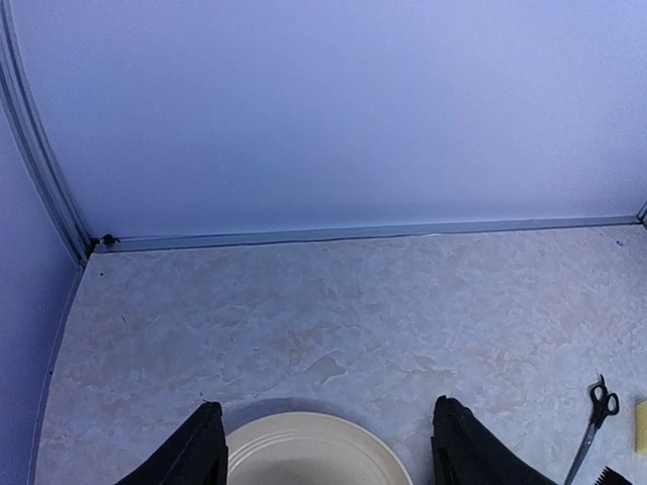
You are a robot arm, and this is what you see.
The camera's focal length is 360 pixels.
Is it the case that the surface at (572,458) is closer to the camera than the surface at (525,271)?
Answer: yes
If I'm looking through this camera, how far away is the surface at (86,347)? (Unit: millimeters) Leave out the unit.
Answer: 360
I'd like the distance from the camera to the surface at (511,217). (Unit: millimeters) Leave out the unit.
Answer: 584
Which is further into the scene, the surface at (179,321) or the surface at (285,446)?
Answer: surface at (179,321)
